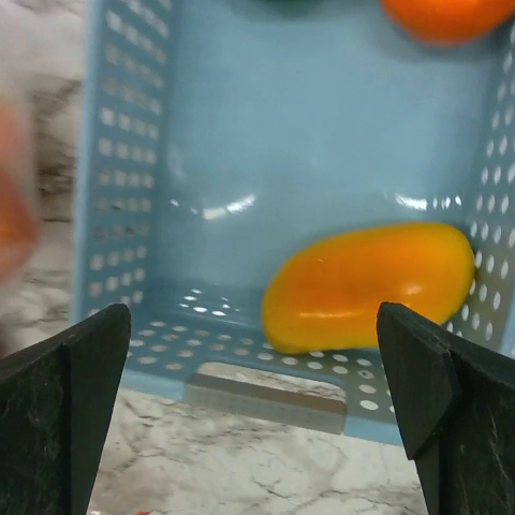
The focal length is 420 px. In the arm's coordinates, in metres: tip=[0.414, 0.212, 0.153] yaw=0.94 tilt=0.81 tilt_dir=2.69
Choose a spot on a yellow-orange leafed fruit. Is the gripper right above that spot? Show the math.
Yellow-orange leafed fruit: at (326, 294)
Going straight down, the gripper lands at: (285, 279)
Gap right in the picture ≈ 0.023 m
Gap up in the picture ≈ -0.008 m
Picture right, in the arm's axes = (cos(yaw), sin(yaw)) = (cos(0.94), sin(0.94)) = (0.590, 0.808)
Picture up, in the arm's axes = (-sin(yaw), cos(yaw)) = (-0.808, 0.590)
Move = gap right × picture right + gap up × picture up = 0.023 × (0.590, 0.808) + (-0.008) × (-0.808, 0.590) = (0.020, 0.014) m
Target = tip + move = (0.414, 0.212) + (0.020, 0.014) = (0.434, 0.226) m
Length of the move = √(0.020² + 0.014²) = 0.024 m
Lined up (within 0.02 m)? 0.024 ≥ 0.02, so no
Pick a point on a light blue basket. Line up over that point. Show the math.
Light blue basket: at (256, 129)
Going straight down, the gripper lands at: (285, 279)
Gap right in the picture ≈ -0.023 m
Gap up in the picture ≈ 0.090 m
Picture right, in the arm's axes = (cos(yaw), sin(yaw)) = (cos(0.94), sin(0.94)) = (0.590, 0.808)
Picture up, in the arm's axes = (-sin(yaw), cos(yaw)) = (-0.808, 0.590)
Move = gap right × picture right + gap up × picture up = -0.023 × (0.590, 0.808) + 0.090 × (-0.808, 0.590) = (-0.086, 0.035) m
Target = tip + move = (0.414, 0.212) + (-0.086, 0.035) = (0.328, 0.247) m
Length of the move = √((-0.086)² + 0.035²) = 0.093 m
Lined up before the move (within 0.02 m)? 0.093 ≥ 0.02, so no
